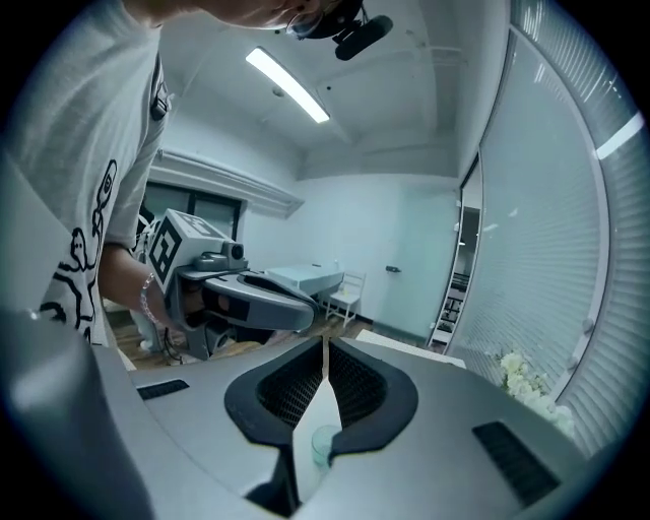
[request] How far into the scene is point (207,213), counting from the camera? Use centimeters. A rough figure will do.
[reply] Close to 209 centimeters.
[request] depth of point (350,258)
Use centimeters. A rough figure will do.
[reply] Maybe 241 centimeters.
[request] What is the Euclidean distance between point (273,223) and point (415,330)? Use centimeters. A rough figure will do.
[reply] ~309 centimeters
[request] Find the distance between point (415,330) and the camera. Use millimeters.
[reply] 1886 millimeters, roughly.
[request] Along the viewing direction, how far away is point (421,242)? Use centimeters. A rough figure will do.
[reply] The depth is 185 centimeters.
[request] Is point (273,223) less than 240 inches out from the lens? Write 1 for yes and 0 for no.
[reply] 1
